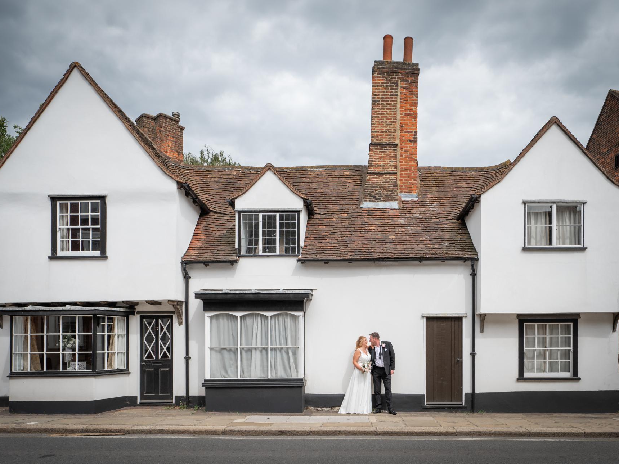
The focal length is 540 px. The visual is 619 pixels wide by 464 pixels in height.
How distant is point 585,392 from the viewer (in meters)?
13.4

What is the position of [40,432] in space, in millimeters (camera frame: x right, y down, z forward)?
(-5598, 4166, 11142)

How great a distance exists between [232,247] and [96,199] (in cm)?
369

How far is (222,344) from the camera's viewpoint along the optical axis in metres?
13.5

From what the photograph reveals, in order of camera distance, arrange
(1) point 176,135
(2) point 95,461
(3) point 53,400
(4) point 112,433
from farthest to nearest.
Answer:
(1) point 176,135
(3) point 53,400
(4) point 112,433
(2) point 95,461

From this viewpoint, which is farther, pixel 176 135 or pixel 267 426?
pixel 176 135

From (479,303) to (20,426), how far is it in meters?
10.8

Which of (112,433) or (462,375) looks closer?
(112,433)

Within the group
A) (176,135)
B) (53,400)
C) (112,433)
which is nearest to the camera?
(112,433)

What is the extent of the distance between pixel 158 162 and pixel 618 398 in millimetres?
12900

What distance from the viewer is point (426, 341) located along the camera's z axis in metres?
13.8

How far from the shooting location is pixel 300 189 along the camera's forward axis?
1637cm

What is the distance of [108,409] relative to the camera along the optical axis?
13368mm

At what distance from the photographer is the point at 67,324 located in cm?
1343

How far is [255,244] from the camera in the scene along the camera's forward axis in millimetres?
14327

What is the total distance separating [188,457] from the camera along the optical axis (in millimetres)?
8781

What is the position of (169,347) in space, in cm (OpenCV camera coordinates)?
(-371, 305, 1421)

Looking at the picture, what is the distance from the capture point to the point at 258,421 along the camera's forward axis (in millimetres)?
11776

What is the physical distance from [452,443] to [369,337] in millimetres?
3837

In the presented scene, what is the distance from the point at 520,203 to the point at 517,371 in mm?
4197

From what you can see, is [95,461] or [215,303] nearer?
[95,461]

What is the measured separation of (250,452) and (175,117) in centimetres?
1287

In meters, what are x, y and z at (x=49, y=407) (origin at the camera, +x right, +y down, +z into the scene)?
(-6.29, 4.24, 12.95)
